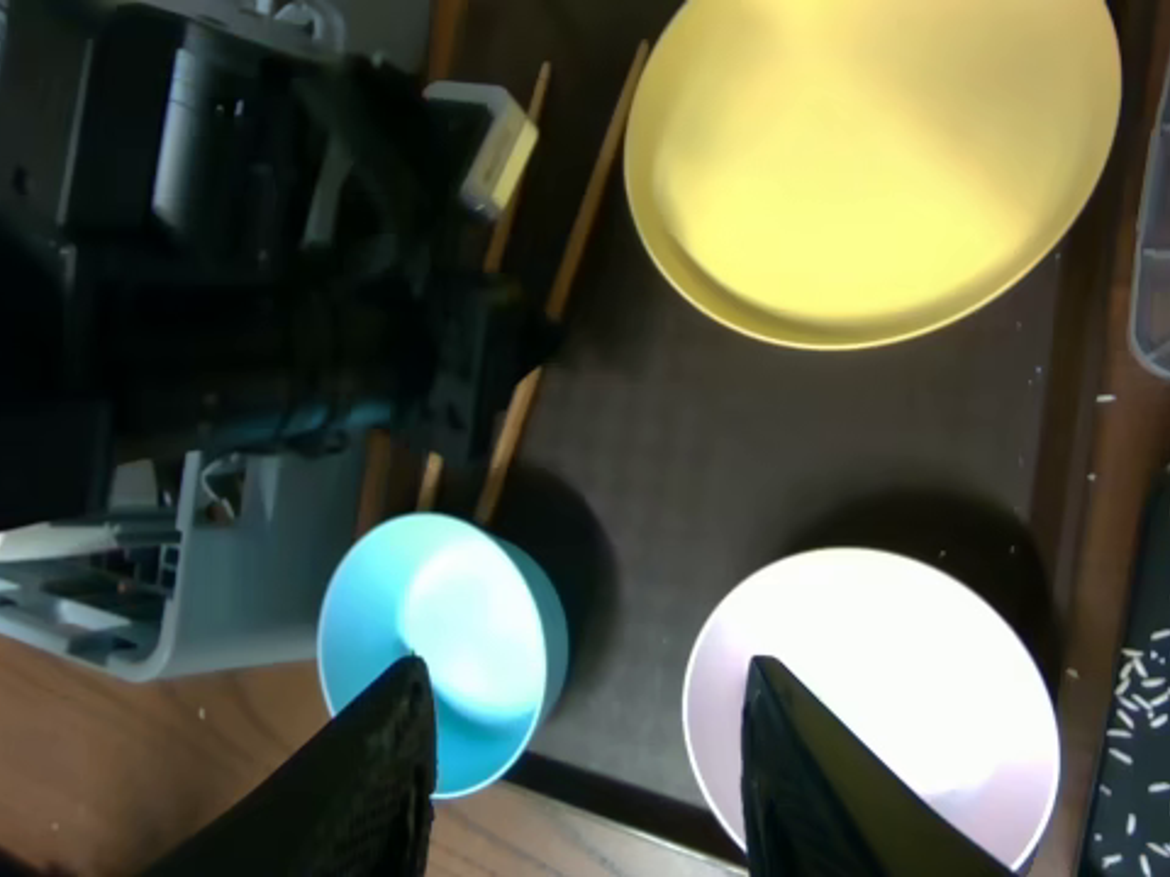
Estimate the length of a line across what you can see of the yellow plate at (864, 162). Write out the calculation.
Physical span ~ 18.0 cm
Opposite edges: (625, 174), (1098, 174)
Apparent span = 1098 - 625 = 473 px
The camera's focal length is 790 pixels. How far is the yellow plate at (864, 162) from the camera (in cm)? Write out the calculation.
Depth = focal length * physical span / apparent span = 790 * 18.0 / 473 = 30.1 cm
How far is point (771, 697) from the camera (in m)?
0.081
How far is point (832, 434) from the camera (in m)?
0.320
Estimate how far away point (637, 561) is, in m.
0.350
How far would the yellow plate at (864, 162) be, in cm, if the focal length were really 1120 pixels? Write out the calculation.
Depth = focal length * physical span / apparent span = 1120 * 18.0 / 473 = 42.6 cm
